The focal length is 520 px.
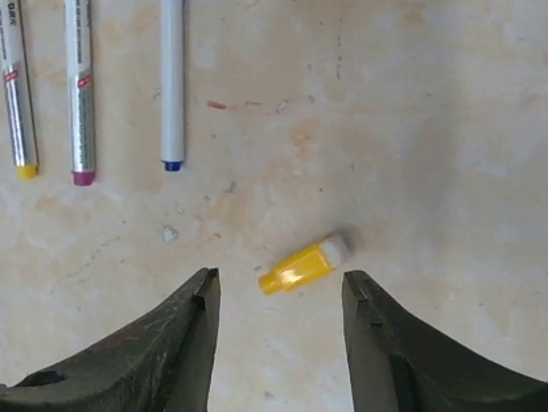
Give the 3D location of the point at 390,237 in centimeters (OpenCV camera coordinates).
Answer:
(4.5, 1.2, 20.0)

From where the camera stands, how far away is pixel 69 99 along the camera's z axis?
0.24 meters

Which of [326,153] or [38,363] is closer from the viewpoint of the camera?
[326,153]

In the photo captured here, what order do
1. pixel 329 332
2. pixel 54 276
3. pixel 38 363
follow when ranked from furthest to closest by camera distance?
pixel 38 363
pixel 54 276
pixel 329 332

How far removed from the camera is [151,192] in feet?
0.81

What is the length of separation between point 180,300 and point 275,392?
139mm

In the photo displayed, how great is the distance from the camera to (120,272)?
0.27 metres

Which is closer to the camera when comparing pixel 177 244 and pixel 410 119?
pixel 410 119

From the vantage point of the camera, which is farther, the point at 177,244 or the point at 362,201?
the point at 177,244

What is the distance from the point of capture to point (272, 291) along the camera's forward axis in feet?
0.72

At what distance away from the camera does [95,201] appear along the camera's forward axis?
264mm

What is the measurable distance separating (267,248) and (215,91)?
70 mm

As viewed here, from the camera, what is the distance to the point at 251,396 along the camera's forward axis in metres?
0.25

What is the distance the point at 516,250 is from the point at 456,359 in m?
0.11

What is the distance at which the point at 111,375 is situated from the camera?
3.08 inches

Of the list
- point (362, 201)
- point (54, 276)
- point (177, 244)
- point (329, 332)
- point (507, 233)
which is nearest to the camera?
point (507, 233)

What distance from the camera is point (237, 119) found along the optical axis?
0.716ft

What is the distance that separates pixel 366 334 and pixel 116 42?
188 millimetres

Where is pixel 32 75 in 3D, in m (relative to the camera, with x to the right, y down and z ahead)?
(-0.120, -0.065, 0.263)

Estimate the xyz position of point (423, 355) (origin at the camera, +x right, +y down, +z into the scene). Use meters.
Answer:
(0.025, 0.025, 0.086)

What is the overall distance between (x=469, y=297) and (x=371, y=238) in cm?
4.3

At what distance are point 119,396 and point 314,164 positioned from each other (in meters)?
0.15

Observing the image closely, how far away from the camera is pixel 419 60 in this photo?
0.592 ft
